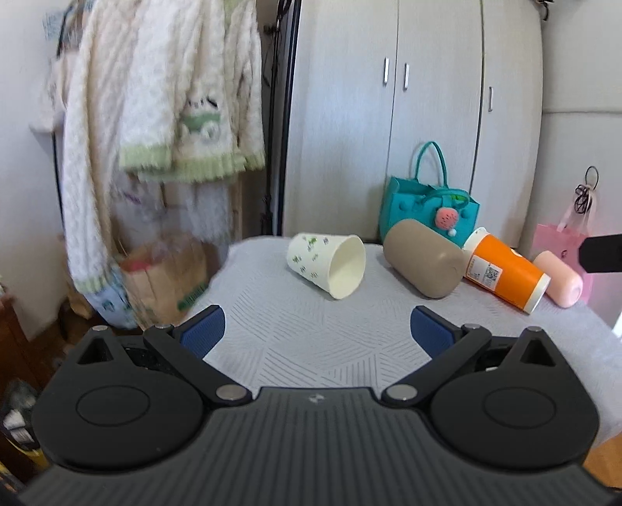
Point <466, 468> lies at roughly 3.5 centimeters from the camera.
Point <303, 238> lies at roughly 35.0 centimeters from the camera.
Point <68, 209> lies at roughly 53.3 centimeters from the camera.
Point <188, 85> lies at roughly 49.7 centimeters from the camera.
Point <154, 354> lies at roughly 7.4 centimeters from the camera.
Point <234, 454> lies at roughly 4.1 centimeters from the camera.
